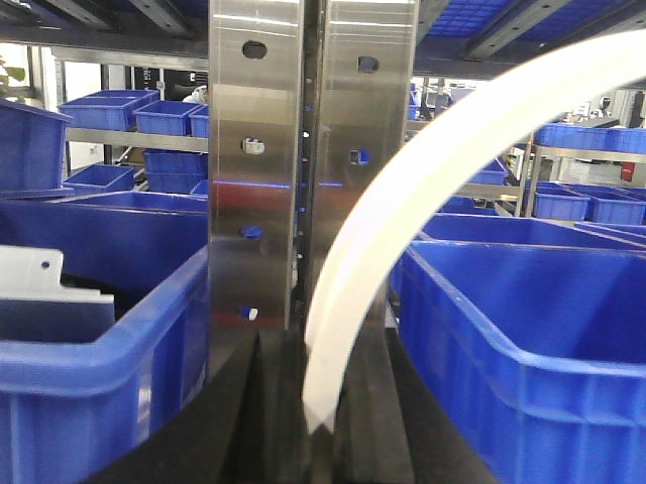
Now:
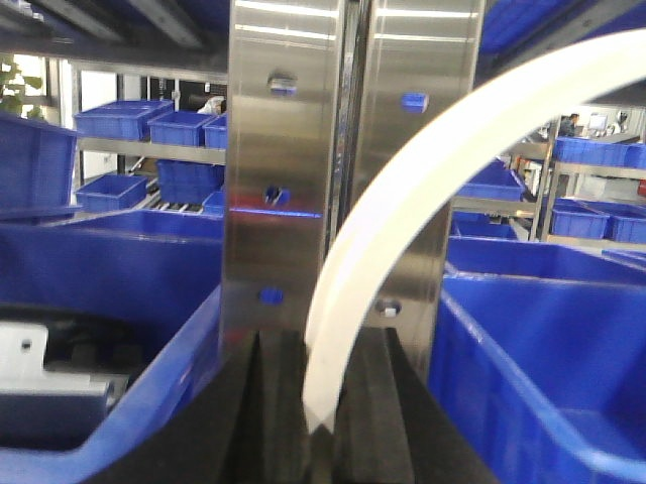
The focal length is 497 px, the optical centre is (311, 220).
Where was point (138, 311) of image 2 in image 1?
[132, 281]
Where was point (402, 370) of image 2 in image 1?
on the gripper
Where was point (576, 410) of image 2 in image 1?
hidden
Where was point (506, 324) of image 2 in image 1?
[476, 283]
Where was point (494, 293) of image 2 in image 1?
[464, 255]
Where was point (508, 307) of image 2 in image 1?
[478, 267]
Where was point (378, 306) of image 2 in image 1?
hidden
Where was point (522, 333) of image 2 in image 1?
[491, 292]
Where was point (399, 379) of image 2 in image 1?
on the gripper
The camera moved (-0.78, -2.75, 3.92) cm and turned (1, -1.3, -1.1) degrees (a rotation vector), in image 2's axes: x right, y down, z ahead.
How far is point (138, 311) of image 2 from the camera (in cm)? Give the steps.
Match in image 1: (132, 281)
Lens distortion: small
Corrected for the turn = (132, 281) rotated by (-1, 1.3, 1.1) degrees = (143, 286)
Disparity in y = 286 − 311 = -25 px
Pixels from centre = 286 − 220 = 66 px
Depth = (focal length × move down − pixels from centre × move ahead) ÷ disparity = (497 × (-2.75) − 66 × 3.92) ÷ (-25) = (-1366.75 − 258.72) ÷ (-25) = -1625.47 ÷ (-25) = 65.0 cm
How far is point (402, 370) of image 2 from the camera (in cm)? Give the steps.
Match in image 1: it moves with the camera, so can't triangulate
Depth ≈ 9.9 cm
